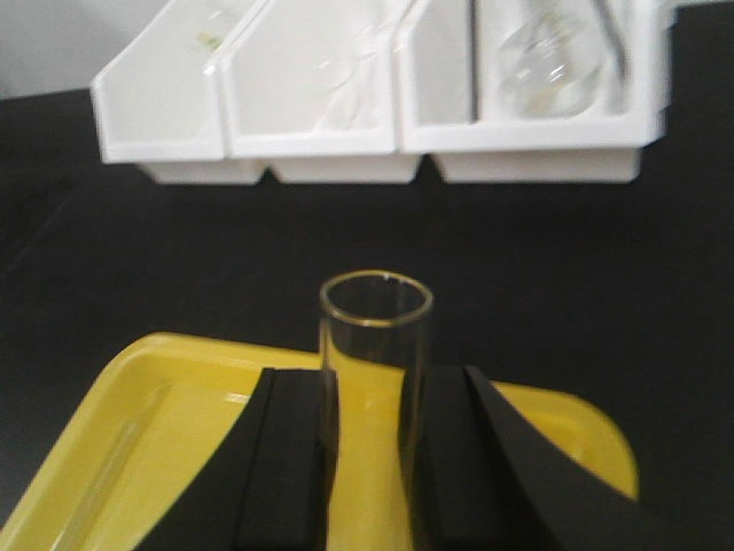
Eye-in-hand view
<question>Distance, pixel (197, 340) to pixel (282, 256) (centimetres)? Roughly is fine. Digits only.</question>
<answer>10</answer>
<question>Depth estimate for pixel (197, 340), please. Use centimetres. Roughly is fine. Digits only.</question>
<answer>38</answer>
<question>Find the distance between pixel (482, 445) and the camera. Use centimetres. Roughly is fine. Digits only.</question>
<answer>9</answer>
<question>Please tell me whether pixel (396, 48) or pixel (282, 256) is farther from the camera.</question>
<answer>pixel (282, 256)</answer>
